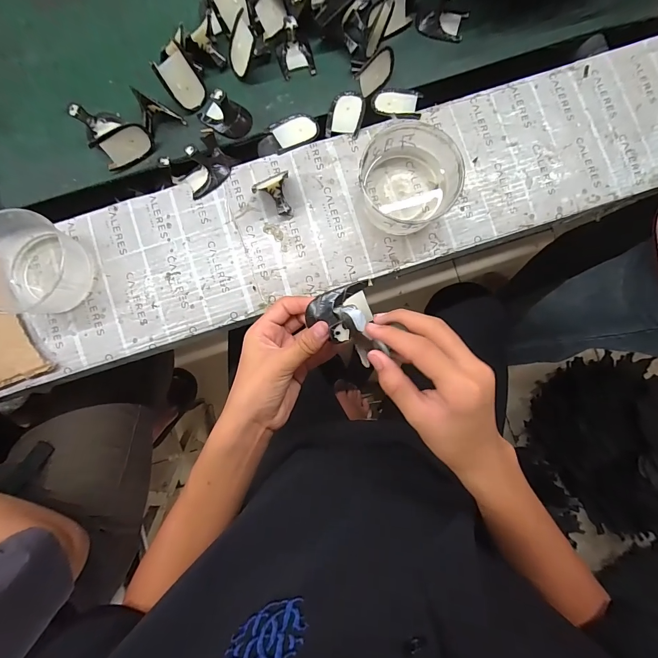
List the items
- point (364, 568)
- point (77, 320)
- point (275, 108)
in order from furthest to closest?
point (275, 108)
point (77, 320)
point (364, 568)

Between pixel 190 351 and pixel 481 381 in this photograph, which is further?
pixel 190 351

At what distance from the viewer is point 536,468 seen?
111.6 centimetres

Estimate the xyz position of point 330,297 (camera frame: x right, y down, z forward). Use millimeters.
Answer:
(1, -29, 310)

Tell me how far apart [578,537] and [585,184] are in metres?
1.22

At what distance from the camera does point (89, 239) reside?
0.45 m

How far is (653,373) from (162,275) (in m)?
1.57

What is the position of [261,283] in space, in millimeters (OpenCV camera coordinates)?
(-87, -59, 440)

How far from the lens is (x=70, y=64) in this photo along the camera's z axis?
483 mm

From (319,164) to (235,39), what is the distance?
20.2 centimetres

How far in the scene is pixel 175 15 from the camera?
492 mm

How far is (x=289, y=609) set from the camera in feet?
0.65

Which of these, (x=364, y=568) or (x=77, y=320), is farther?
(x=77, y=320)

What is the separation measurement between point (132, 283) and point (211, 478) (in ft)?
0.90

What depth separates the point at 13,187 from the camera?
0.47 metres

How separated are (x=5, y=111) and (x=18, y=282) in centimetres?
25.5

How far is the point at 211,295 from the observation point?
441 millimetres

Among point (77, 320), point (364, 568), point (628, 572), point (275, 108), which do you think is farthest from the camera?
point (628, 572)

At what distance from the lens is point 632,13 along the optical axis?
1.619 feet

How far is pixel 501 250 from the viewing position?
141.8 cm

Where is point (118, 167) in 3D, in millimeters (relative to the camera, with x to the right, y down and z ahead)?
(-284, -218, 463)

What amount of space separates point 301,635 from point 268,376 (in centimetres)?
17.5

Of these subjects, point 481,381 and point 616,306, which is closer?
point 481,381
